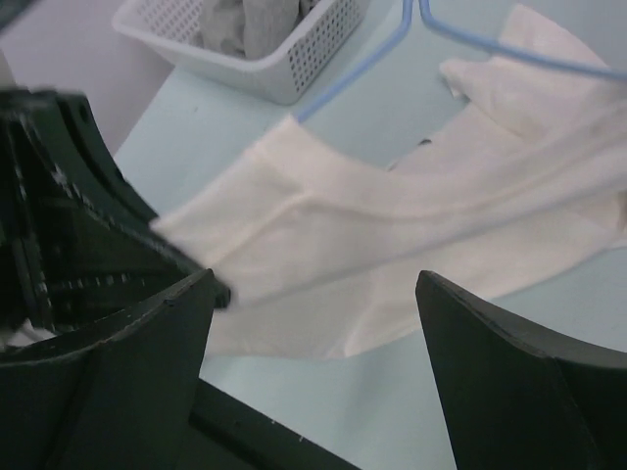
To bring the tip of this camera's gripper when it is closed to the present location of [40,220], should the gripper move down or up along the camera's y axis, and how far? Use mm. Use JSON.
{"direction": "up", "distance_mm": 24}

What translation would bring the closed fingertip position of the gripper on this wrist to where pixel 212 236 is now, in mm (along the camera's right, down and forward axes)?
(-51, -17, 41)

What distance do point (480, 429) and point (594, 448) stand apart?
0.117ft

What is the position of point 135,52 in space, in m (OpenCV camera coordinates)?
(-0.306, -0.311, 0.635)

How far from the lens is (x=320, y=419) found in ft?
1.114

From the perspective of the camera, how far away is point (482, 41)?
46.7 cm

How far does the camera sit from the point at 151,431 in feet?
0.309

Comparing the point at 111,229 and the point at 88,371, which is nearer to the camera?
the point at 88,371

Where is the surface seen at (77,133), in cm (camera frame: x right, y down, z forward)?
(-10.7, -4.6, 16.9)

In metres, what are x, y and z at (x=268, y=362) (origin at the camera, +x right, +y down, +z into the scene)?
(-0.048, 0.123, 0.376)

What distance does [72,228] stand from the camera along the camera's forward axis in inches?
6.48

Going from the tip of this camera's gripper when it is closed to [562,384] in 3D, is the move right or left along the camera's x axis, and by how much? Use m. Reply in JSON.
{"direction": "right", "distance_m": 0.041}

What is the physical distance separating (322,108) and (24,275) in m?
0.408

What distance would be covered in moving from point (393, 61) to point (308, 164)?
0.390m

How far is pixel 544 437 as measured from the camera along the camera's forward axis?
0.223ft

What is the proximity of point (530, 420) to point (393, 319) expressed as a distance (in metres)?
0.291

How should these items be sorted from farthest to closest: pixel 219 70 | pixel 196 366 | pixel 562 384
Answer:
1. pixel 219 70
2. pixel 196 366
3. pixel 562 384

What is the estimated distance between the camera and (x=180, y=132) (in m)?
0.569

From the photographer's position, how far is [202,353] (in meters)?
0.134

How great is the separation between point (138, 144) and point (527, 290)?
55.8cm

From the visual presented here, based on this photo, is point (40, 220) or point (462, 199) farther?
point (462, 199)

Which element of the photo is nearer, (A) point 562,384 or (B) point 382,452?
(A) point 562,384

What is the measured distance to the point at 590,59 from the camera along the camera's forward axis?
1.341 feet

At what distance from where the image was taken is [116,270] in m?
0.179

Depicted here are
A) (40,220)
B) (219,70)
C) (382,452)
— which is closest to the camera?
(40,220)

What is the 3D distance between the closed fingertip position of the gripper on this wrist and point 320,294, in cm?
22.4

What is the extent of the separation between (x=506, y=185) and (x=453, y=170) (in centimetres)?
5.4
